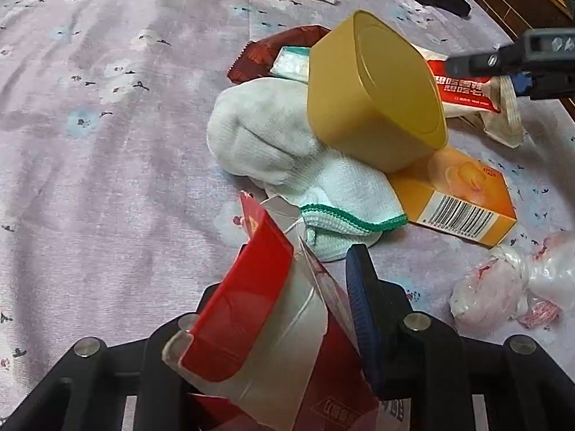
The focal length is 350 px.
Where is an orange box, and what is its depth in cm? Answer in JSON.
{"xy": [461, 196], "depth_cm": 17.4}
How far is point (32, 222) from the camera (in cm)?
12.1
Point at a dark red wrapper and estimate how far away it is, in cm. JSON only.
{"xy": [272, 49], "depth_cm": 17.9}
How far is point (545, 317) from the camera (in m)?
0.151
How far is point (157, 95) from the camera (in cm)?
18.9
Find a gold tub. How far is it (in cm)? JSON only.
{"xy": [375, 93], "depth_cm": 13.1}
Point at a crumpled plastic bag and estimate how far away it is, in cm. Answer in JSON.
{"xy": [524, 287], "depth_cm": 14.4}
